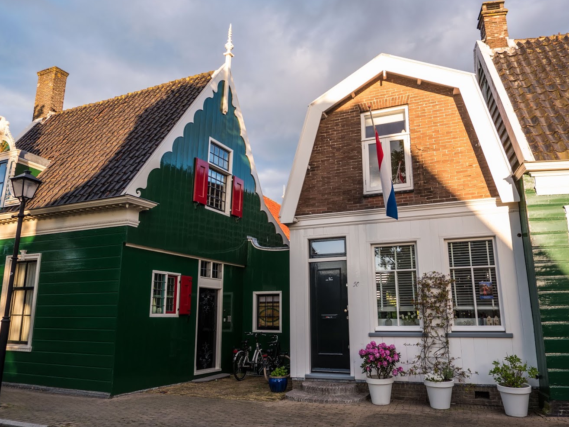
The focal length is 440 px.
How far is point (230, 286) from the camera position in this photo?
13.0 meters

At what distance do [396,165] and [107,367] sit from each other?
7194 mm

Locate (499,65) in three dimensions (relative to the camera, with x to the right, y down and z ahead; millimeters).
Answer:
(4567, -3138, 9215)

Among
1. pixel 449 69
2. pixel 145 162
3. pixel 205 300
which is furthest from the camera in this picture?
pixel 205 300

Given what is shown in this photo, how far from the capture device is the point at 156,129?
11.5 meters

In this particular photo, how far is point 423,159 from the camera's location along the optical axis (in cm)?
853

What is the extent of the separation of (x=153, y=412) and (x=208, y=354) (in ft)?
14.6

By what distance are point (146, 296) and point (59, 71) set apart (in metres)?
11.2

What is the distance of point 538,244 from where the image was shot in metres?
7.05

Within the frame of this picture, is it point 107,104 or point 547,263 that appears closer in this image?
point 547,263

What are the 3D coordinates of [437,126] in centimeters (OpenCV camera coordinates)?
(303, -173, 861)

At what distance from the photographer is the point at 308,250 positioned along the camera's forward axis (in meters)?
9.16

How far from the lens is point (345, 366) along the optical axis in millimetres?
8482

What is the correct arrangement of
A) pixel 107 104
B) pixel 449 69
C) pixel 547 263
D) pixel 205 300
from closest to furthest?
pixel 547 263
pixel 449 69
pixel 205 300
pixel 107 104

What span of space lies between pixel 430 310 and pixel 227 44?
33.3 ft

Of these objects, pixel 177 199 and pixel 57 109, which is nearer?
pixel 177 199

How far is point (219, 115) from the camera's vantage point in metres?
13.0

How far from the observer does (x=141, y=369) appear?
31.7ft

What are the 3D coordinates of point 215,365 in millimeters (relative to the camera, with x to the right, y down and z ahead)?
(-1915, 4206, 12114)

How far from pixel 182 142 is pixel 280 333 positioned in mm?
5924

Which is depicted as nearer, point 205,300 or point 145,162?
point 145,162

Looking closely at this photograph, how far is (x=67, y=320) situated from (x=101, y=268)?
1.46 m

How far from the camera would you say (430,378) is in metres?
7.40
